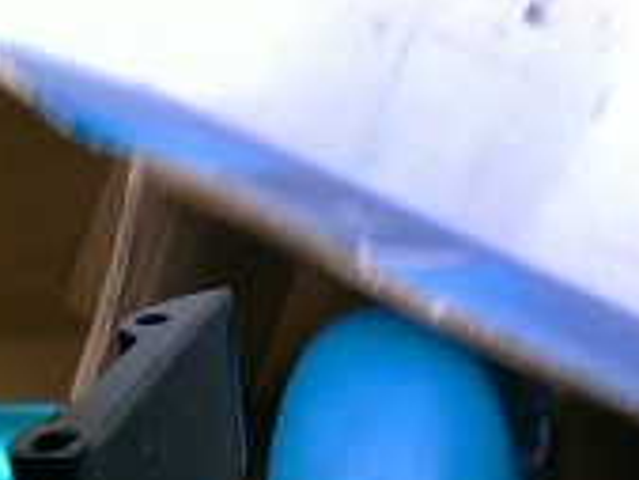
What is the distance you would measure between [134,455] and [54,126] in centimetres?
25.6

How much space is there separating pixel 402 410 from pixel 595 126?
0.615 feet

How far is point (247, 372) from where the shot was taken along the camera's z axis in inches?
12.60

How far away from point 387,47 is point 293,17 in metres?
0.039

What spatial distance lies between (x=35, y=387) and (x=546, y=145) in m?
0.198

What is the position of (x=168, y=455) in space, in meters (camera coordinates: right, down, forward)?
(-0.015, 0.022, 0.085)

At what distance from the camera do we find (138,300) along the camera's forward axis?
0.181m

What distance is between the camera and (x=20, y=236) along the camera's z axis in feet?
1.062

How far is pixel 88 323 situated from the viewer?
363 mm

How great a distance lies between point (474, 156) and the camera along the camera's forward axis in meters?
0.313

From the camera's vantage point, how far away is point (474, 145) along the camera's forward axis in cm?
31.3

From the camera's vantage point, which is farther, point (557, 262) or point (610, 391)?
point (557, 262)

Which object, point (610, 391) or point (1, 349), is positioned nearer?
point (610, 391)

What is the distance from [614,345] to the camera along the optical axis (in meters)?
0.191

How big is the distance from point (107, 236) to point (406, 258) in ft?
0.672

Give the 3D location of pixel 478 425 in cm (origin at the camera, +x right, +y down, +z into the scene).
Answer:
(3.1, 3.6, 15.5)

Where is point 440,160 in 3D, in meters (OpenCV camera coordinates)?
(0.047, -0.030, 0.317)

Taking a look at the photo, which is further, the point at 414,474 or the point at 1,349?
the point at 1,349

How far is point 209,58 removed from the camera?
0.342 metres

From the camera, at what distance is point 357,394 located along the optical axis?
15.7 cm

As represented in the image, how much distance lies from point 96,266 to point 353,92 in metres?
0.132
